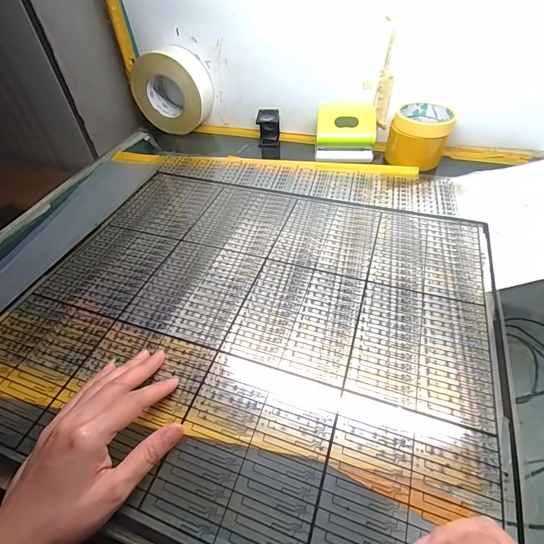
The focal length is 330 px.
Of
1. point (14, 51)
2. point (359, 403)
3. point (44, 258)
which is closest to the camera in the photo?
point (359, 403)

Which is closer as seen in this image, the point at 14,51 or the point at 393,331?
the point at 393,331

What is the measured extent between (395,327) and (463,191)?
290 mm

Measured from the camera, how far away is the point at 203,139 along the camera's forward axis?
0.741 m

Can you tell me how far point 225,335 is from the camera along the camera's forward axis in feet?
1.114

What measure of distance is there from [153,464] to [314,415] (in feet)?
0.432

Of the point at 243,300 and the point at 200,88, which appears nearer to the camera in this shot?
the point at 243,300

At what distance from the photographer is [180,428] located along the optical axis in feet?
0.884

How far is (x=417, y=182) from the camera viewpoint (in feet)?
1.708

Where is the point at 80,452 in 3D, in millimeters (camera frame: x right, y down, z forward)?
(-130, 123, 227)

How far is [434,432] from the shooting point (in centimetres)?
26.6

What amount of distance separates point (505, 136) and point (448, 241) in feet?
1.000

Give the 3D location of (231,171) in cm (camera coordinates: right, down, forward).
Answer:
(-7.0, -17.2, 57.2)

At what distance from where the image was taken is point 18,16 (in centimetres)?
77.1

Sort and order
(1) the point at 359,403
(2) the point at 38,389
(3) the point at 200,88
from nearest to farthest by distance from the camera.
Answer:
(1) the point at 359,403
(2) the point at 38,389
(3) the point at 200,88

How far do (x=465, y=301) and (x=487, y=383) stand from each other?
0.094 meters

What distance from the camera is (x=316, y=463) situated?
25.6 cm

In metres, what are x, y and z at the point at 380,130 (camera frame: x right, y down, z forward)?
(0.199, -0.260, 0.613)

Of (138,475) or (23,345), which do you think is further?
(23,345)

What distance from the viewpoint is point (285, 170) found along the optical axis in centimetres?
56.2

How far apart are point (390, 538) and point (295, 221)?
0.350 metres

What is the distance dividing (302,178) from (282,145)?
0.178 meters

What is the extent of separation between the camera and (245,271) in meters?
0.400
